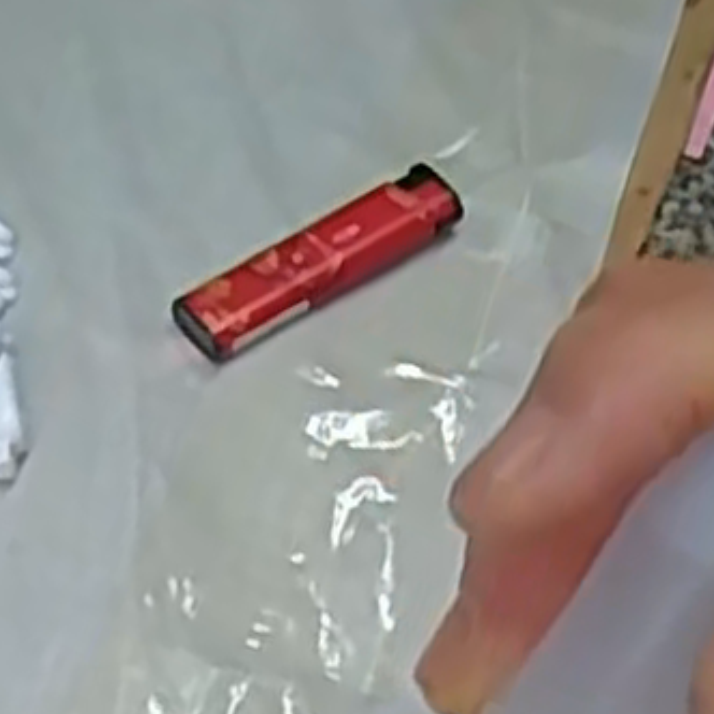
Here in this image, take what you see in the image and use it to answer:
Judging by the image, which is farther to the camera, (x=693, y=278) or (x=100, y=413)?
(x=100, y=413)

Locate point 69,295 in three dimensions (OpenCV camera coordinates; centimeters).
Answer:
(-6.7, -1.4, 37.3)

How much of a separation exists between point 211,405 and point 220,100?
10.3cm

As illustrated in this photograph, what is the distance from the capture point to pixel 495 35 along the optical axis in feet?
1.458

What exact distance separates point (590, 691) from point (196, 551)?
0.561ft

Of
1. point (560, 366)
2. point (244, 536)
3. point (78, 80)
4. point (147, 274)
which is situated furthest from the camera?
point (78, 80)

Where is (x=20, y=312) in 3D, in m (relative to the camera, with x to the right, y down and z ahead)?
(-0.078, -0.010, 0.368)

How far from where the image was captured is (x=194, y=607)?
321mm

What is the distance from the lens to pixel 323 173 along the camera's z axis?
1.314 feet

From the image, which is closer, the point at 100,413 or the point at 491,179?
the point at 100,413

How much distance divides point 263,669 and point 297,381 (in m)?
0.072

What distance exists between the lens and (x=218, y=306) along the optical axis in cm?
36.2

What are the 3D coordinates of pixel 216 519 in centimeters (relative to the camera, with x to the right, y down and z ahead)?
(-3.0, 3.4, 33.6)

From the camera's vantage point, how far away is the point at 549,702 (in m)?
0.170

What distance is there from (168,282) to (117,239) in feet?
0.065

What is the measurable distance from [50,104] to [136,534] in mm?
138

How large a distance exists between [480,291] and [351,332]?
0.119 feet

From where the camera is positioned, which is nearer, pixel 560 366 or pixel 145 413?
pixel 560 366

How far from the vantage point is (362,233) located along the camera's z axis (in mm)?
378

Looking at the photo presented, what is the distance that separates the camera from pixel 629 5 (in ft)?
1.538

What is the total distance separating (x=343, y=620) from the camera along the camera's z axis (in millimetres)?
326

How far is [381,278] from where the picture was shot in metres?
0.380

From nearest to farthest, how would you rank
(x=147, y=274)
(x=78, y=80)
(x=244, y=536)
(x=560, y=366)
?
(x=560, y=366), (x=244, y=536), (x=147, y=274), (x=78, y=80)
